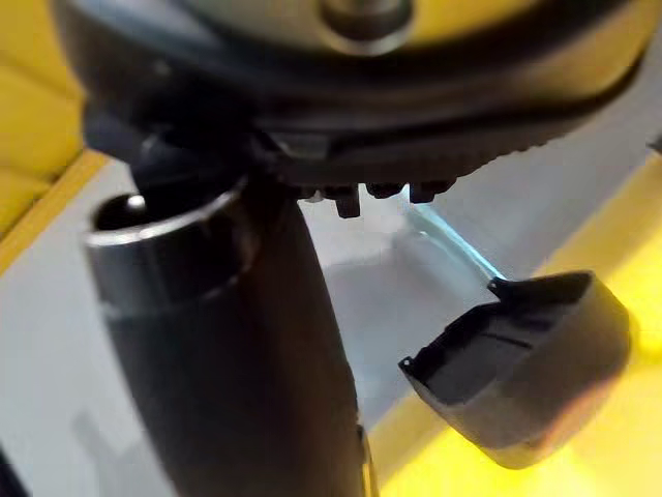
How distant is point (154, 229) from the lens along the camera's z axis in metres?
0.045

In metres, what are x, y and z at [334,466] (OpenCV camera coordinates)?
(-0.001, 0.050, 0.074)

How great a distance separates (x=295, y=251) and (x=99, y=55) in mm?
41

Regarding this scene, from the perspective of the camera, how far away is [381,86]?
0.045 metres

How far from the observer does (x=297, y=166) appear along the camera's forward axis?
5.5cm

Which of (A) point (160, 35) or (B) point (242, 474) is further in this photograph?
(B) point (242, 474)

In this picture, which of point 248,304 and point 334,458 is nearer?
point 248,304

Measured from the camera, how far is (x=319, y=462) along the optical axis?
2.78 inches

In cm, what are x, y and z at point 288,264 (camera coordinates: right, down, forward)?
(-1.0, 0.2, 5.9)

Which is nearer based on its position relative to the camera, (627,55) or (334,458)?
(627,55)

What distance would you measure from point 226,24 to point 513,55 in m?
0.039

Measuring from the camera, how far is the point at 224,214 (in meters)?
0.048

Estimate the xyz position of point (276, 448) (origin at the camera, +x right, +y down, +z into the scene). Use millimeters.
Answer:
(-12, 38, 61)

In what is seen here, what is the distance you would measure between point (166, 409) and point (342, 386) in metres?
0.041

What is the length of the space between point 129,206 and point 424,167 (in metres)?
0.054

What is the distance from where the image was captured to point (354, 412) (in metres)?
0.085

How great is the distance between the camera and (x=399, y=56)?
4.2cm

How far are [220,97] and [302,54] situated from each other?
0.042 ft

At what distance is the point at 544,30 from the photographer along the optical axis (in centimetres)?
4.1

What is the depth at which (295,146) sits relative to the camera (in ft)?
0.169

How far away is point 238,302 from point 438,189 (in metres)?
0.068
